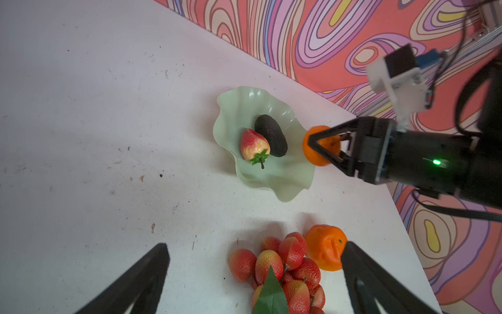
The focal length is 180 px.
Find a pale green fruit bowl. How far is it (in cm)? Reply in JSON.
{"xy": [286, 175], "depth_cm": 37.1}
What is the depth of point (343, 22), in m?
0.54
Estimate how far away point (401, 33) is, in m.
0.58
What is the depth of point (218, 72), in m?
0.43
